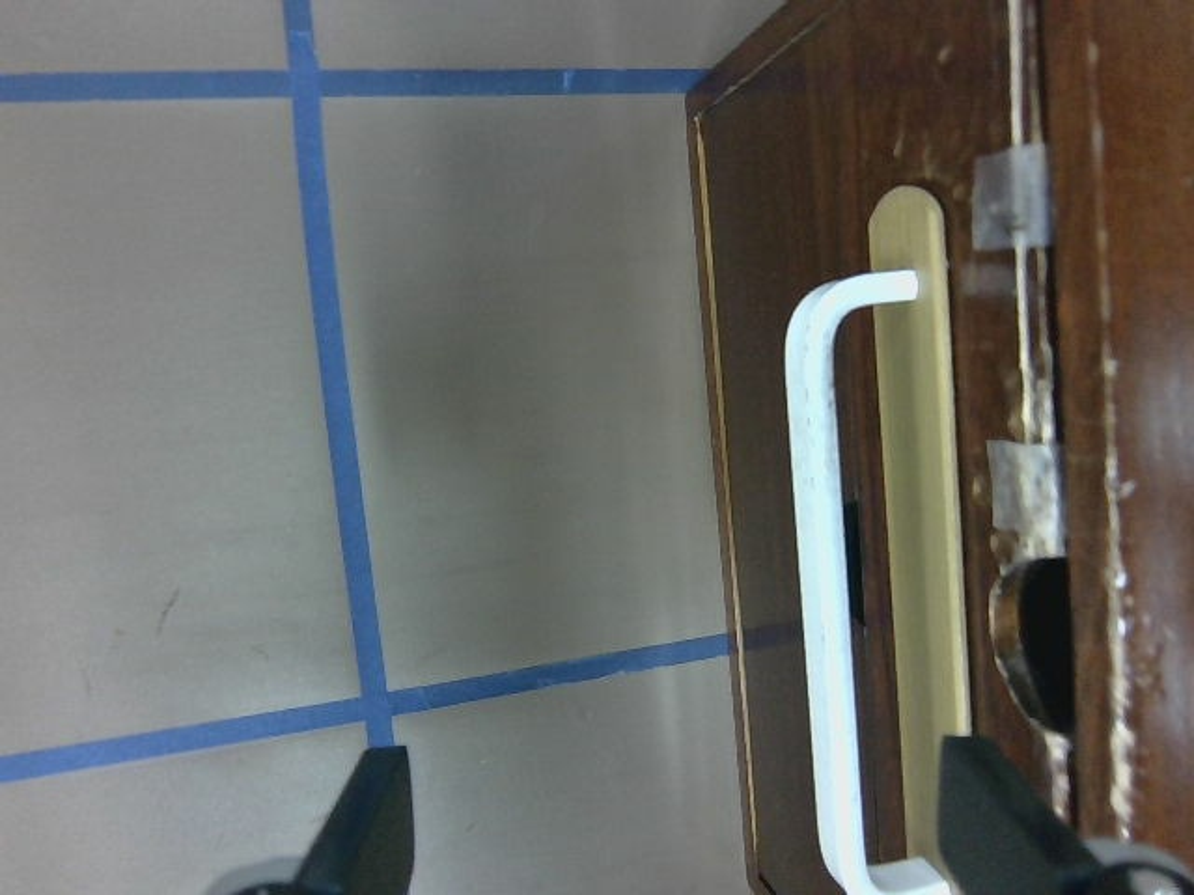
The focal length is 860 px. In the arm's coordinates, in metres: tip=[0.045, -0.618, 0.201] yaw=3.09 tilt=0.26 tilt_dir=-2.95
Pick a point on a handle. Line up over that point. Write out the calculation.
Handle: at (818, 316)
Spot straight below the gripper: (514, 571)
Gap right in the image ~ 0.052 m
Gap up in the image ~ 0.086 m
Image right, in the arm's axes = (cos(yaw), sin(yaw)) = (cos(3.09), sin(3.09)) = (-0.999, 0.052)
Image up, in the arm's axes = (-sin(yaw), cos(yaw)) = (-0.052, -0.999)
Move = gap right * image right + gap up * image up = 0.052 * (-0.999, 0.052) + 0.086 * (-0.052, -0.999) = (-0.056, -0.083) m
Target = tip + move = (0.045, -0.618) + (-0.056, -0.083) = (-0.011, -0.701) m
Distance to move = sqrt((-0.056)**2 + (-0.083)**2) = 0.100 m
Lined up before the move (within 0.02 m)? 0.100 >= 0.02, so no
